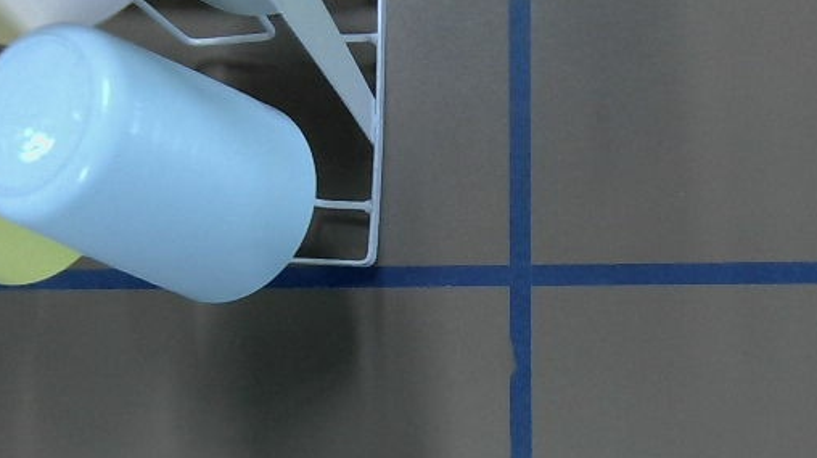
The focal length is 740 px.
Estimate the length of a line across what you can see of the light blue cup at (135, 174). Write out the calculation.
Physical size ≈ 6.1 cm
Edge pixels: (98, 260), (182, 67)
Apparent size = √((182 − 98)² + (260 − 67)²) = 210 px
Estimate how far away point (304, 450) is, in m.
0.345
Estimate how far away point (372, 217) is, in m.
0.337
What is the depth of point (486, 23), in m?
0.344
